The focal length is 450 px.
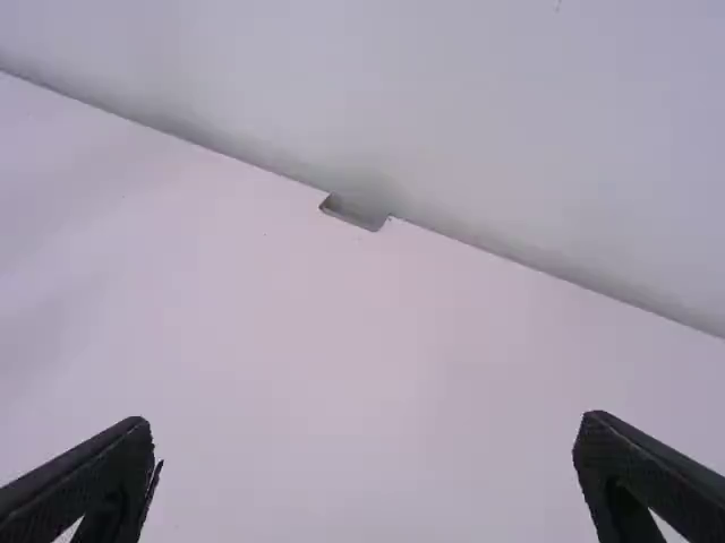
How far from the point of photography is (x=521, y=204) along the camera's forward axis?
39.7 centimetres

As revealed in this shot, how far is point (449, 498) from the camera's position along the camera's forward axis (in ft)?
0.864

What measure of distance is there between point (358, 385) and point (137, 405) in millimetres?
144

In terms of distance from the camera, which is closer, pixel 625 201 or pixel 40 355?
pixel 40 355

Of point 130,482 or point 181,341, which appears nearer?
point 130,482

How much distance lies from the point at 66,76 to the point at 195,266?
0.391m

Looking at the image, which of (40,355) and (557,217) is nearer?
(40,355)

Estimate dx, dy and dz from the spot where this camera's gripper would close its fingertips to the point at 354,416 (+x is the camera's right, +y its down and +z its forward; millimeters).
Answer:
(-7, 58, 199)

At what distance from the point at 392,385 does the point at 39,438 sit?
22.2 cm

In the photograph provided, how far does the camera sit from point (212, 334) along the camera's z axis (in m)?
0.327

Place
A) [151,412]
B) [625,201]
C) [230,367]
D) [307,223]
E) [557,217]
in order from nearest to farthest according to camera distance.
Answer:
1. [151,412]
2. [230,367]
3. [625,201]
4. [557,217]
5. [307,223]

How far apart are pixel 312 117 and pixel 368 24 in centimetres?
10.8

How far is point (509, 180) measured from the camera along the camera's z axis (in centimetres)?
38.8

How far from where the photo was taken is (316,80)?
1.340ft

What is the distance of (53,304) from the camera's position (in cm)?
33.1

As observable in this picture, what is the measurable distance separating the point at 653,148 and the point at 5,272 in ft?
1.653

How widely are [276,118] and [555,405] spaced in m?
0.369

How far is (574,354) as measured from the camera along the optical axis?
0.347 meters

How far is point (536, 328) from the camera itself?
1.185ft

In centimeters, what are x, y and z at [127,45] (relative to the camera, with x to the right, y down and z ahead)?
(-25.9, -25.4, 48.2)

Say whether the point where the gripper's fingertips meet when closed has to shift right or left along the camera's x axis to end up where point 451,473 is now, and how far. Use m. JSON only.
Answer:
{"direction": "right", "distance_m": 0.054}

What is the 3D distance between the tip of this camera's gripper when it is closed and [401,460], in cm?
19.9

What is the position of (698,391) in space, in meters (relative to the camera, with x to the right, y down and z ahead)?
(0.254, 0.088, 0.333)

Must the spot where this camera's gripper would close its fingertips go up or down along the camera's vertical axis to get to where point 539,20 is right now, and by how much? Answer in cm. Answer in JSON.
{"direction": "up", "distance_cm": 21.1}

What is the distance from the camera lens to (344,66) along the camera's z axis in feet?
1.269

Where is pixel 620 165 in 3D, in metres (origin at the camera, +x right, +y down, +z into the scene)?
(0.197, -0.086, 0.339)

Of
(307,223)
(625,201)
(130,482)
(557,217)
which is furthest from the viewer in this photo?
(307,223)
